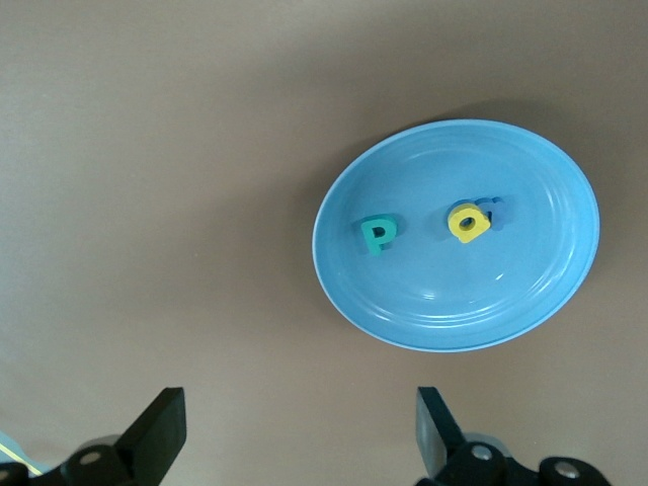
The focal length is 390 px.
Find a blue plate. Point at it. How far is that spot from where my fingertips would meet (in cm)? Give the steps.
Where the fingertips would meet: pixel (302, 395), depth ≈ 16.4 cm
Blue plate: pixel (435, 293), depth ≈ 32.3 cm
Forward = object depth - fingertip depth = 32.3 - 16.4 = 15.9 cm
Right of the fingertips ≈ 10.0 cm
Down from the fingertips ≈ -2.5 cm
Straight-line distance = sqrt(forward^2 + right^2 + down^2) = sqrt(15.9^2 + 10.0^2 + (-2.5)^2) = 18.9 cm
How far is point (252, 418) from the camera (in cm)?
46.1
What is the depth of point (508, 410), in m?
0.402
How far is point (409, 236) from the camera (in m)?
0.300
